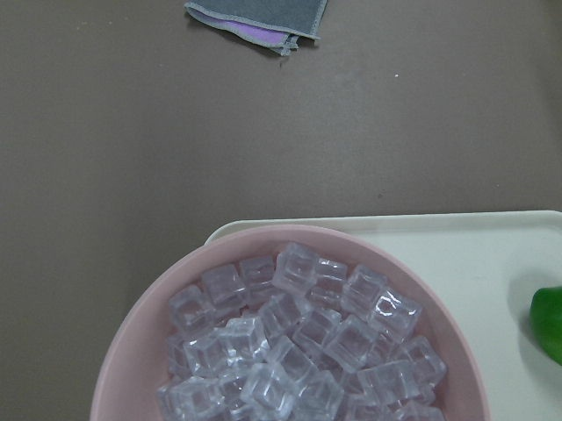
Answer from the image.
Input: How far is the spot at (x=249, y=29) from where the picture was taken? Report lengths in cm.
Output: 40 cm
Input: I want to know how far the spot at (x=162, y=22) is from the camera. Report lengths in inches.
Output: 16 in
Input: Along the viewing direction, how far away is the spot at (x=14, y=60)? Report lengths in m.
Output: 0.40 m
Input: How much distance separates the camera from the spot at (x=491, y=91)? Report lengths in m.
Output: 0.37 m
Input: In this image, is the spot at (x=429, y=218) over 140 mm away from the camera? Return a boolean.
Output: true
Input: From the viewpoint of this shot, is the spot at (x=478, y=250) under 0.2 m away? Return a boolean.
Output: false
